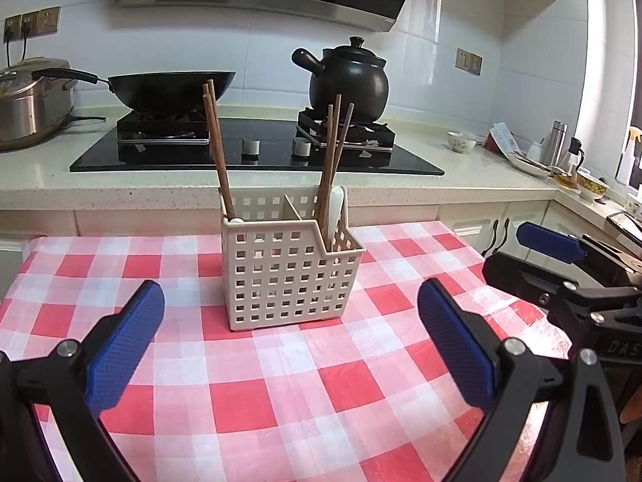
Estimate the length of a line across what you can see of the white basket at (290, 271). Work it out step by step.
Physical span ~ 15.9 cm
Edges: (290, 188), (297, 322)
Span in pixels = sqrt((297 - 290)**2 + (322 - 188)**2) = 134 px
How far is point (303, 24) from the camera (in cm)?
93.4
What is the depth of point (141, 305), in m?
0.089
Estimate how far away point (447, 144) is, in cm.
106.2
